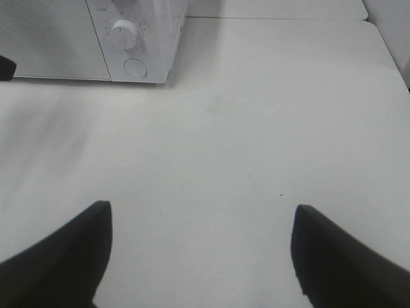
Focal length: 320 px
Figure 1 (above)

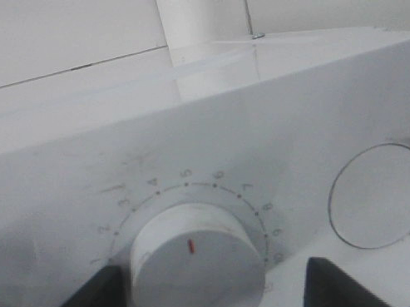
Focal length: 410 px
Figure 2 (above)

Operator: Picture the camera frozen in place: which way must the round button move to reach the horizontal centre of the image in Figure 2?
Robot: Left
